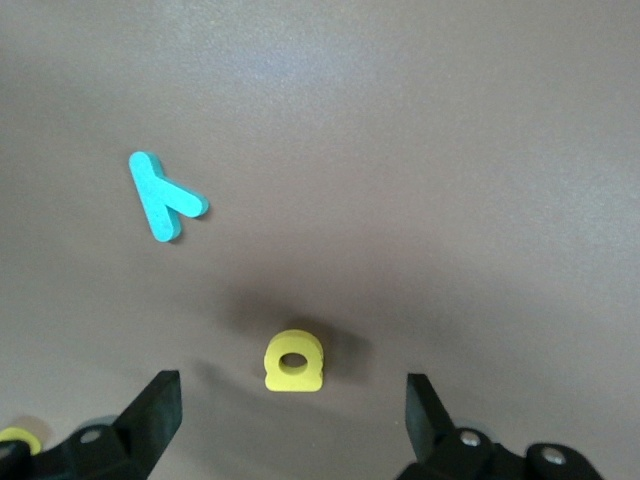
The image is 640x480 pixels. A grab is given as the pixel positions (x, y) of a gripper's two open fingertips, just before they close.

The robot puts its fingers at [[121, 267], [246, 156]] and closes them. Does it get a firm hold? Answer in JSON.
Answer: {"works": true}

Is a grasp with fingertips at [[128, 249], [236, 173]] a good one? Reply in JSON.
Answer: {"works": true}

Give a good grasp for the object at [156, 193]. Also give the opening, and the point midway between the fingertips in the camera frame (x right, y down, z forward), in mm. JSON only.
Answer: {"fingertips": [[123, 227], [205, 156]], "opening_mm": 45, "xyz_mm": [-63, -20, 154]}

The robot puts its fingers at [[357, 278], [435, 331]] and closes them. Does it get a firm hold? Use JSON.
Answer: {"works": false, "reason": "misses"}

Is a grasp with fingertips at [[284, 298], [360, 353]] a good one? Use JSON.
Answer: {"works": false, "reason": "slips"}

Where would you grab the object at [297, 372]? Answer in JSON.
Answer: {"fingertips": [[243, 356], [347, 357]]}

